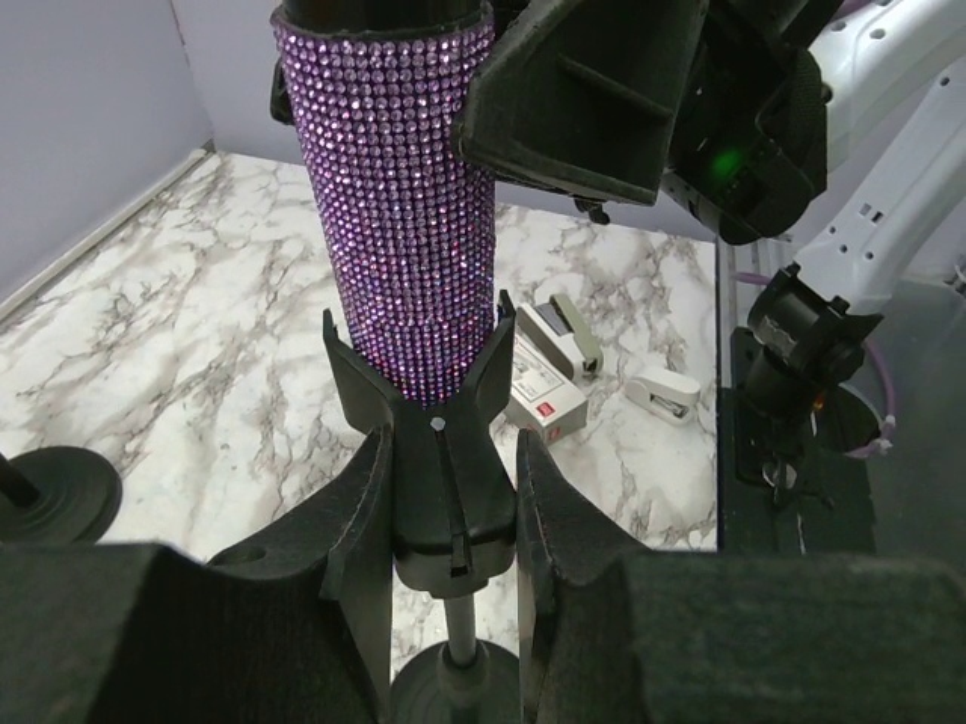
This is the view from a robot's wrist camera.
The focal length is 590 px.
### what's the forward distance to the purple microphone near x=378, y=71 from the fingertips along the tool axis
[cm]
Approx. 2.5 centimeters.

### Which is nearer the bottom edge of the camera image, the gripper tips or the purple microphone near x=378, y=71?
The gripper tips.

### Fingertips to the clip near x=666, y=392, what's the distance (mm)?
About 423 millimeters.

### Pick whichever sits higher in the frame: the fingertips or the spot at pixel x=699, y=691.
The fingertips.

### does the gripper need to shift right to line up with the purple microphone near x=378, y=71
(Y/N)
N.

